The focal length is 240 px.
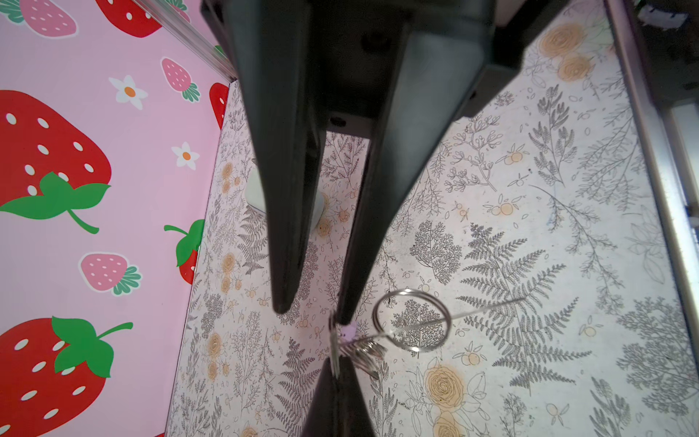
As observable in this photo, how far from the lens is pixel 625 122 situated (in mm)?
237

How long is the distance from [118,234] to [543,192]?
0.689m

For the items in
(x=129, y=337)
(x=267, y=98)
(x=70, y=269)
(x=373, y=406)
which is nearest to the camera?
(x=267, y=98)

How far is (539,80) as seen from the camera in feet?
0.929

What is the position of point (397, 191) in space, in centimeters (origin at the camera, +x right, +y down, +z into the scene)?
(1.6, -0.9, 6.5)

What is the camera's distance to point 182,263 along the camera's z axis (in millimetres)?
576

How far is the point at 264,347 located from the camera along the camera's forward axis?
0.406m

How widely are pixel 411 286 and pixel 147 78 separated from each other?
68.5 cm

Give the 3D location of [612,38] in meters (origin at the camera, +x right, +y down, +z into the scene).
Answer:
(0.287, -0.188, 0.257)

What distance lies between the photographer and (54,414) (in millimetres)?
394

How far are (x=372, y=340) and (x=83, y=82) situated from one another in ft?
2.183

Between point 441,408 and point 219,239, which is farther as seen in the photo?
point 219,239

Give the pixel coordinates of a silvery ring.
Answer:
(412, 321)

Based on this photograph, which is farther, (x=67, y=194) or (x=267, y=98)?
(x=67, y=194)

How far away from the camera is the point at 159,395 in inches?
20.30

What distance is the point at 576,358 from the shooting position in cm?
21.8

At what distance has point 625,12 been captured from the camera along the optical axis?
0.824ft

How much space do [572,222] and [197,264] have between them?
2.161 ft
